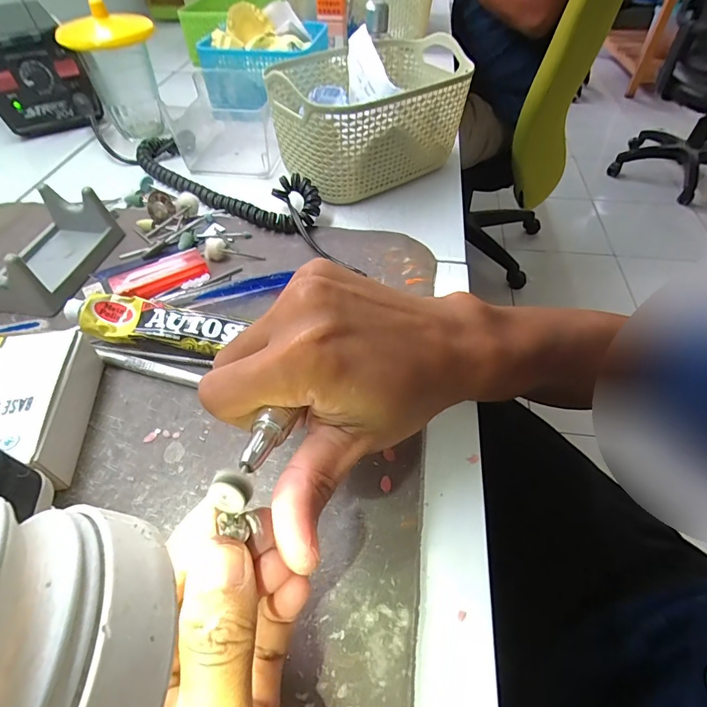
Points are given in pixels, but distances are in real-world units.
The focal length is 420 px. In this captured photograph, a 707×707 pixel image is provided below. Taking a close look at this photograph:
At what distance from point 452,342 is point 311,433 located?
0.077 m

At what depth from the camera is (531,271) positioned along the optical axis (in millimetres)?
1415

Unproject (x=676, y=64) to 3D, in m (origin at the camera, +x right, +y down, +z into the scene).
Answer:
(1.096, -0.979, 1.433)

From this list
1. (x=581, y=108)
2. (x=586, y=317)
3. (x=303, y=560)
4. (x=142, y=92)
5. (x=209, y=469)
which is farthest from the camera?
(x=581, y=108)

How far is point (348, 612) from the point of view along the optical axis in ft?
0.556

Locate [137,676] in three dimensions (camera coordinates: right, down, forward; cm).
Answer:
(-3.6, 5.4, 7.1)

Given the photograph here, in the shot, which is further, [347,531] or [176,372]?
[176,372]

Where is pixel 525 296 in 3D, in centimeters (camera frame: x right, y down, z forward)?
(58.4, -19.2, 143.3)

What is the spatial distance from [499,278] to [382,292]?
1.341 meters

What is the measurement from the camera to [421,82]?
41.7 cm

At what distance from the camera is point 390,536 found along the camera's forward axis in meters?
0.188

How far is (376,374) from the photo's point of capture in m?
0.158

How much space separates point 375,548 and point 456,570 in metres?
0.036

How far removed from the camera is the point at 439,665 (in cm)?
16.1

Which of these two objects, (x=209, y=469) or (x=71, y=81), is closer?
(x=209, y=469)

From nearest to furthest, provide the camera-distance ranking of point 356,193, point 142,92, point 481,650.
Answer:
point 481,650
point 356,193
point 142,92

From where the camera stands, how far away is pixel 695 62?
142.4 cm

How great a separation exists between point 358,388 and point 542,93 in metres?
1.074

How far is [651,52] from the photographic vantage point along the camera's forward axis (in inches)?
80.26

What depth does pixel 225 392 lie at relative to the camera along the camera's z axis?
0.513 ft

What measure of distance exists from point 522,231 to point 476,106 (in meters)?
0.678

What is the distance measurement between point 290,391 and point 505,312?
139mm

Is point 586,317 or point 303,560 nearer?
point 303,560
